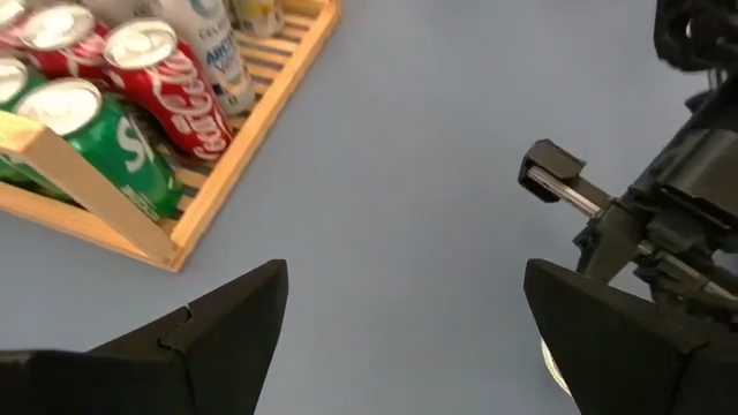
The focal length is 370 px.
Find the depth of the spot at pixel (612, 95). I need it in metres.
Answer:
0.433 m
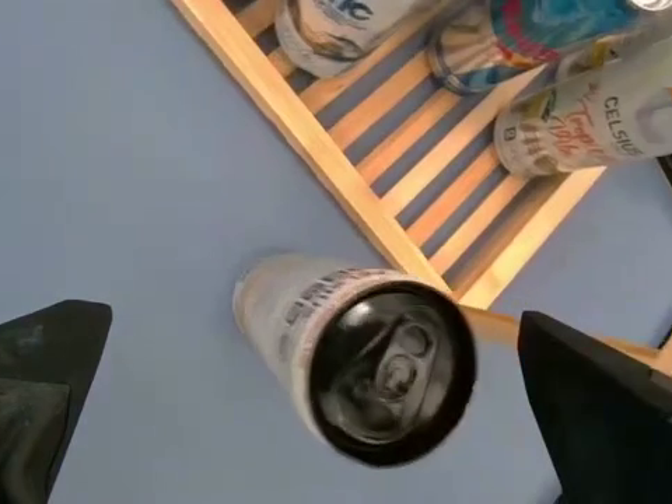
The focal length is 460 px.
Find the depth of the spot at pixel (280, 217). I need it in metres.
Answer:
0.278 m
